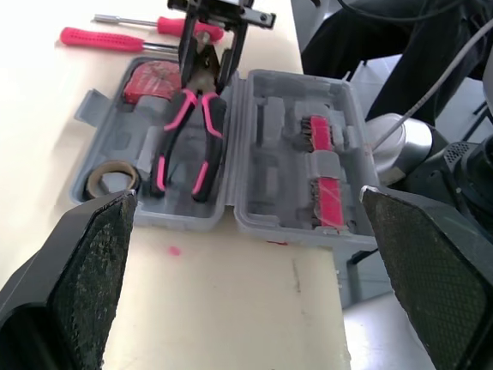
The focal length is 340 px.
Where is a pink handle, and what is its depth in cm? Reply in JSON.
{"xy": [73, 37], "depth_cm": 40.5}
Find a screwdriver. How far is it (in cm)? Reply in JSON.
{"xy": [171, 27], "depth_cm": 43.1}
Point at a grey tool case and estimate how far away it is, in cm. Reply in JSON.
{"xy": [268, 170], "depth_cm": 28.5}
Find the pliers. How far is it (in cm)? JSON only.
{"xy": [200, 86], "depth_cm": 30.3}
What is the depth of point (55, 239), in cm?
6.8
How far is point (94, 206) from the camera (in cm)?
8.0
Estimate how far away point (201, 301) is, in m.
0.23
